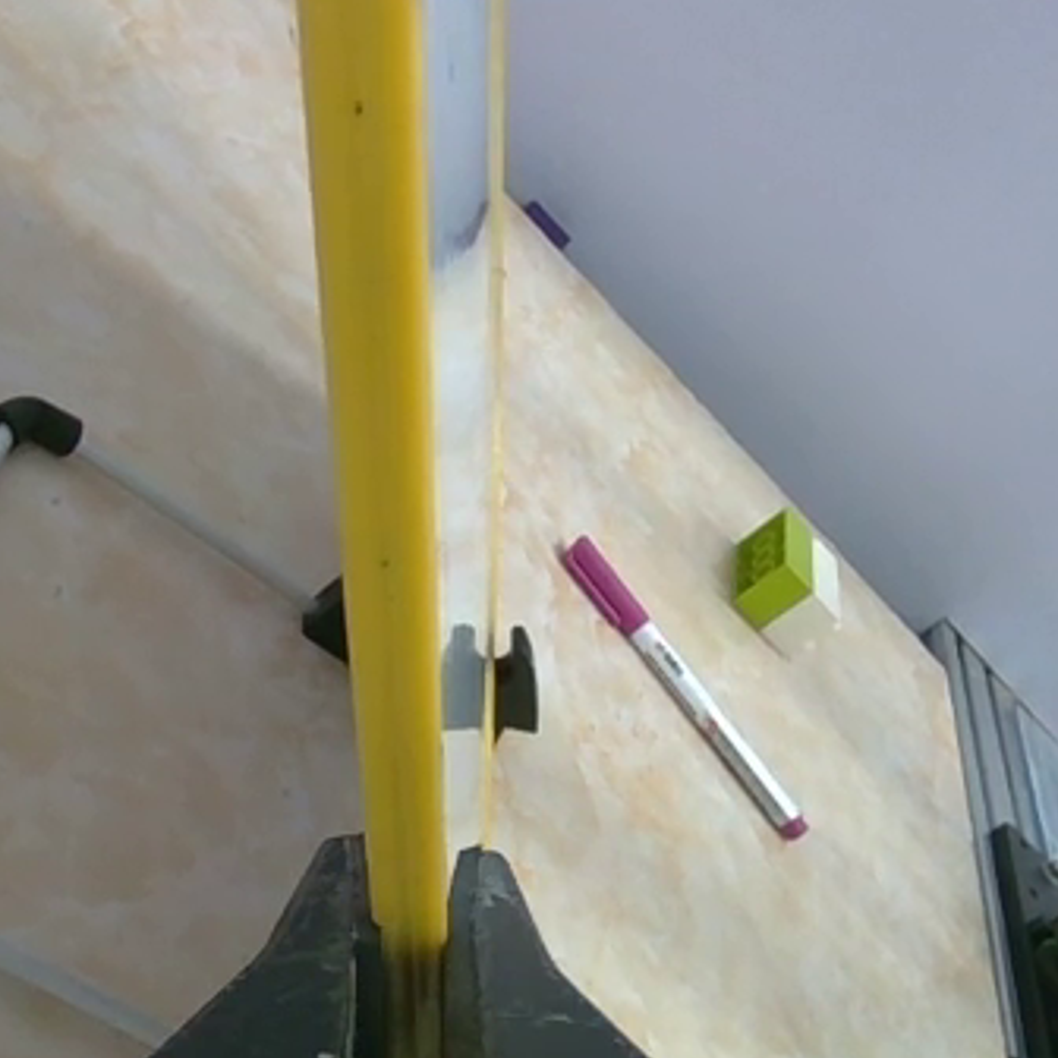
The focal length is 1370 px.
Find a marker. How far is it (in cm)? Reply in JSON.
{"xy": [590, 568], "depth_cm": 52.9}
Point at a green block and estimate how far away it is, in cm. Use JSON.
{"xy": [776, 558], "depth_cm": 63.7}
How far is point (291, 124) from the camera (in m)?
0.589
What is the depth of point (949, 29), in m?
0.717
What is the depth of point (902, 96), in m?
0.738
